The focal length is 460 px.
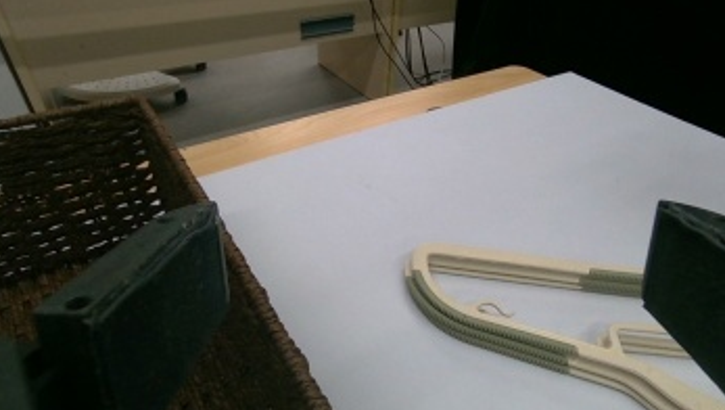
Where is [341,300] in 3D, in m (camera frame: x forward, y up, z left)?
(0.330, -0.068, 0.015)

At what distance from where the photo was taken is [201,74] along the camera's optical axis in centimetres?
207.4

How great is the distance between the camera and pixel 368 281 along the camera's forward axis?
13.54 inches

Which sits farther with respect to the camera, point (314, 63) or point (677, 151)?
point (314, 63)

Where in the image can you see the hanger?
[529,323]

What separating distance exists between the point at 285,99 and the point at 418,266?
5.508ft

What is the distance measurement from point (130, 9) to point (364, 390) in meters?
1.31

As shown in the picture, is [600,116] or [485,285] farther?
[600,116]

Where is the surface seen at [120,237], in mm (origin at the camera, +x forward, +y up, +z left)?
(358, -25, 186)

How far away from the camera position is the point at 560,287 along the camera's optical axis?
0.34 metres

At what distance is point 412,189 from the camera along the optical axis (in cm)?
43.7

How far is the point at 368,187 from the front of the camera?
440 millimetres

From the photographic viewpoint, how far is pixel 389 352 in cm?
29.7

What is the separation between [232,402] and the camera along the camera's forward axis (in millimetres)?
261

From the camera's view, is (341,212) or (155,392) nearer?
(155,392)

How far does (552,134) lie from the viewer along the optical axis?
529 millimetres

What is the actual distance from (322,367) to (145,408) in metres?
0.23

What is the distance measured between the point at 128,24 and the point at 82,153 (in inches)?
44.79
